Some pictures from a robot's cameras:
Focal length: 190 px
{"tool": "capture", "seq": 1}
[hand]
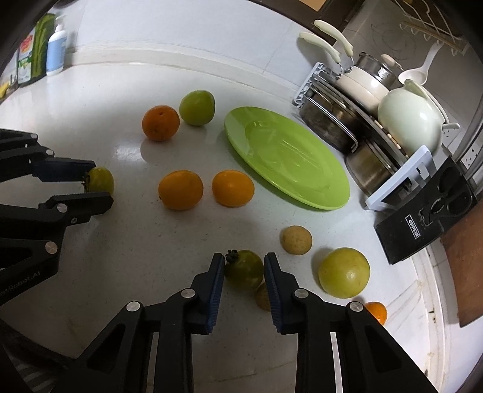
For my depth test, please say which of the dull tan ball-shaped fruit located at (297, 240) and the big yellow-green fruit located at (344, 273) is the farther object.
dull tan ball-shaped fruit
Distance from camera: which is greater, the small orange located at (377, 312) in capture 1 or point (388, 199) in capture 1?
point (388, 199) in capture 1
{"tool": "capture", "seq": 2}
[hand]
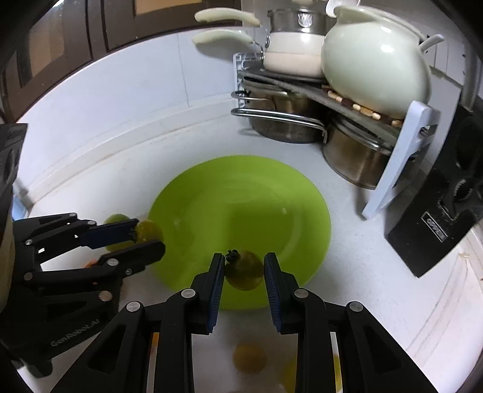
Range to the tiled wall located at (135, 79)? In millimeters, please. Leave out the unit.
285
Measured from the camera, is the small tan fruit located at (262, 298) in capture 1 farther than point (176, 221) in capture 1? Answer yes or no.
No
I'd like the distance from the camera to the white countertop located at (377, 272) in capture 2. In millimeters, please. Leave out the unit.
168
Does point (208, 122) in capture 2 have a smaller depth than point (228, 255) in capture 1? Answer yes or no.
No
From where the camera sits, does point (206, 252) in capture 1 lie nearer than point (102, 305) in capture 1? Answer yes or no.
No
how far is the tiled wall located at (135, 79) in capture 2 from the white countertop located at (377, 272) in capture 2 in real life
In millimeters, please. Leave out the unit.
547
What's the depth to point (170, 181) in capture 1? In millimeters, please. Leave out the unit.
137
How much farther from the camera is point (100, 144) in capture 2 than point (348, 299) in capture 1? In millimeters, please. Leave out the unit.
163
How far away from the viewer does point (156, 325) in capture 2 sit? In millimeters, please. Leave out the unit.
62
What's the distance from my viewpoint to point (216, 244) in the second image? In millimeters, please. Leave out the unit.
203
